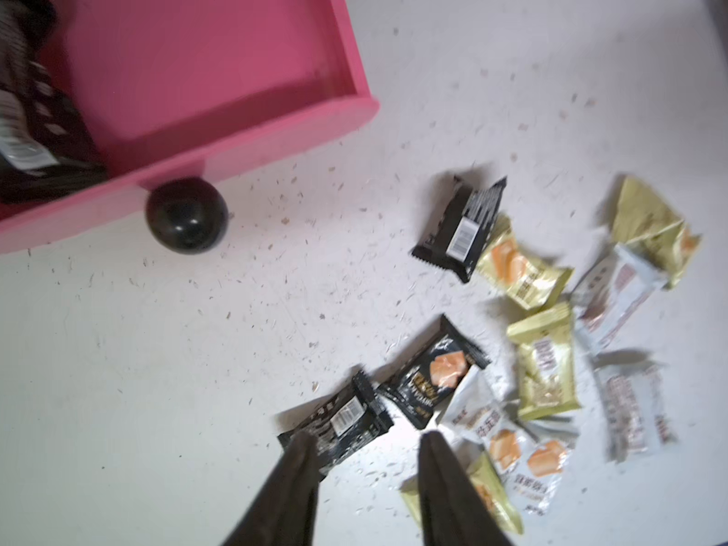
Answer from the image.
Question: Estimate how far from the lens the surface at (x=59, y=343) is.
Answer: Maybe 260 mm.

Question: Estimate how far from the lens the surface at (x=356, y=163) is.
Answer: Maybe 254 mm.

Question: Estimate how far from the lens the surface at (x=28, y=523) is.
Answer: Maybe 265 mm.

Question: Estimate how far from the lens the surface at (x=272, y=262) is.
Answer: Maybe 257 mm.

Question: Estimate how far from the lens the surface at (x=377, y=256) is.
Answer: Maybe 257 mm.

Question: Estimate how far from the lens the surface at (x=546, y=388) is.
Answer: Maybe 237 mm.

